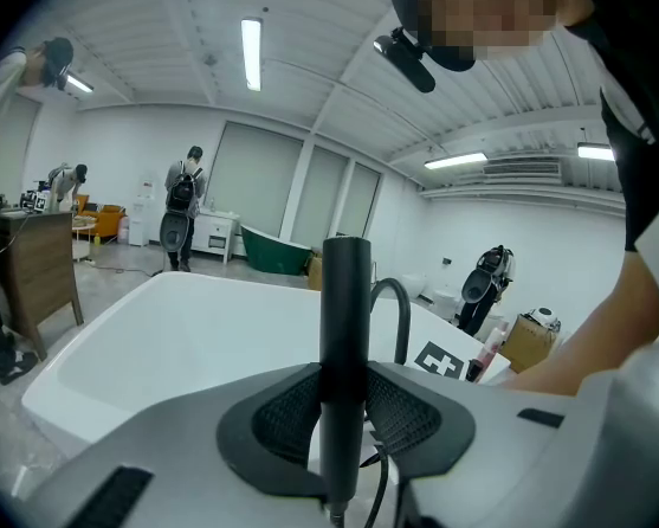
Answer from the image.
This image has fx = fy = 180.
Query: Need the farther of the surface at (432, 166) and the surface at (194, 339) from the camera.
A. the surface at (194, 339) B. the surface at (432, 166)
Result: B.
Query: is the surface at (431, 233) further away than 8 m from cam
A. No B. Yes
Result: A.
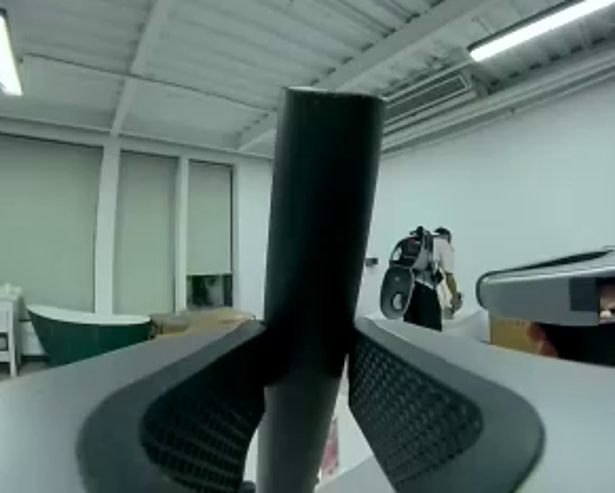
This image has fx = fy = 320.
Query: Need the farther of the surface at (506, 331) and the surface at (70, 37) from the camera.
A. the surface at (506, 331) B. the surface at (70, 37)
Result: A.
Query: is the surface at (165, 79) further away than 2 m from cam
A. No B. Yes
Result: B.
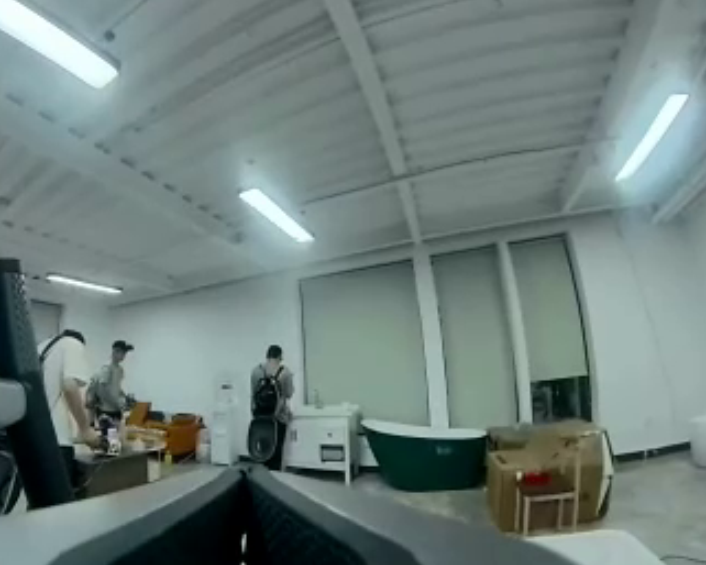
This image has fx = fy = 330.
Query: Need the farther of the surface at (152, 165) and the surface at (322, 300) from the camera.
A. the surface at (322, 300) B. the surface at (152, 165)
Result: A.
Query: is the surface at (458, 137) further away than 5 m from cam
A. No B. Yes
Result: A.
